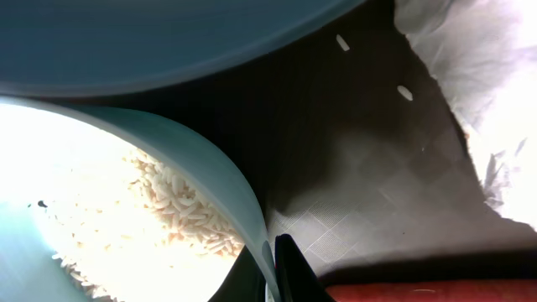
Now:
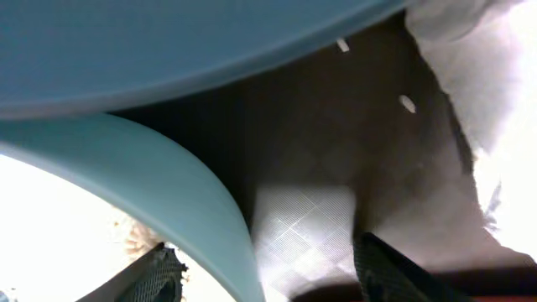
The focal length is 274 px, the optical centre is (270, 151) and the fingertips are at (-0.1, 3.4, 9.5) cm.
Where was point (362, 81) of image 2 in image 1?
[364, 75]
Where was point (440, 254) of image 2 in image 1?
[452, 237]
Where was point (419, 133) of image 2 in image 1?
[420, 120]
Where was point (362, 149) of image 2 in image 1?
[370, 137]
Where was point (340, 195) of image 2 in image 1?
[352, 180]
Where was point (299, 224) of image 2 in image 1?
[314, 207]
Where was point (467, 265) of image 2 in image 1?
[482, 247]
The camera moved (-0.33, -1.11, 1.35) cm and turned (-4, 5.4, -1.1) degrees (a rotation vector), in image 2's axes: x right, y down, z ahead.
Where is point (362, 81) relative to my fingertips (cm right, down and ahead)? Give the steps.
Match in image 1: (364, 75)
Lens distortion: small
Corrected for the turn = (364, 75) rotated by (4, -5.4, 1.1) degrees = (339, 58)
Disparity in x = 339 - 362 = -23 px
Pixels from centre = 339 - 270 = 69 px
Depth = (focal length * move right - pixels from centre * move ahead) / disparity = (274 * (-0.33) - 69 * 1.35) / (-23) = (-90.42 - 93.15) / (-23) = -183.57 / (-23) = 8.0 cm
Right of the camera = (x - centre x) * depth / focal length = (362 - 270) * 8.0 / 274 = 2.7 cm
Down from the camera = (y - centre y) * depth / focal length = (81 - 151) * 8.0 / 274 = -2.0 cm
From the fingertips = (right, down, depth) - fingertips = (2.7, -2.0, 8.0) - (-0.1, 3.4, 9.5) = (2.8, -5.4, -1.5) cm
Between the fingers? no
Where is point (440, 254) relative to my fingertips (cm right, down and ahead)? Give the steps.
Match in image 1: (452, 237)
Lens distortion: small
Corrected for the turn = (452, 237) rotated by (4, -5.4, 1.1) degrees = (413, 215)
Disparity in y = 215 - 254 = -39 px
Pixels from centre = 215 - 151 = 64 px
Depth = (focal length * move down - pixels from centre * move ahead) / disparity = (274 * (-1.11) - 64 * 1.35) / (-39) = (-304.14 - 86.4) / (-39) = -390.54 / (-39) = 10.0 cm
Right of the camera = (x - centre x) * depth / focal length = (440 - 270) * 10.0 / 274 = 6.2 cm
Down from the camera = (y - centre y) * depth / focal length = (254 - 151) * 10.0 / 274 = 3.8 cm
From the fingertips = (right, down, depth) - fingertips = (6.2, 3.8, 10.0) - (-0.1, 3.4, 9.5) = (6.3, 0.4, 0.5) cm
Between the fingers? no
